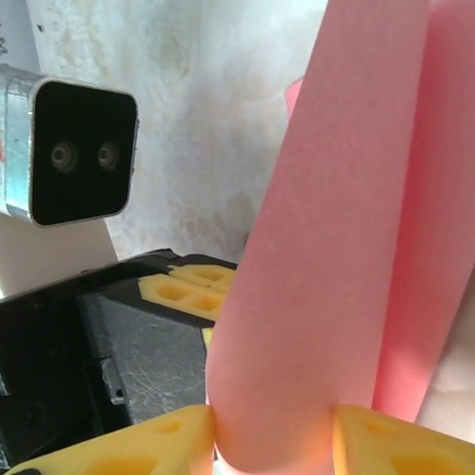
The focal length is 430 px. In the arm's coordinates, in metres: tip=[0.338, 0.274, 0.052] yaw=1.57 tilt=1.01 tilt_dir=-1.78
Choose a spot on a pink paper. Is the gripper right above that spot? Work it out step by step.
Pink paper: pixel (295, 351)
Where the gripper would land: (391, 376)
Error right in the picture ≈ 0.003 m
Error up in the picture ≈ 0.018 m
Picture right, in the arm's axes = (cos(yaw), sin(yaw)) = (cos(1.57), sin(1.57)) = (0.001, 1.000)
Picture up, in the arm's axes = (-sin(yaw), cos(yaw)) = (-1.000, 0.001)
Move = error right × picture right + error up × picture up = 0.003 × (0.001, 1.000) + 0.018 × (-1.000, 0.001) = (-0.018, 0.003) m
New position = tip + move = (0.338, 0.274) + (-0.018, 0.003) = (0.320, 0.277) m
Distance to move = √((-0.018)² + 0.003²) = 0.018 m
Lined up (within 0.02 m)? 0.018 < 0.02, so yes
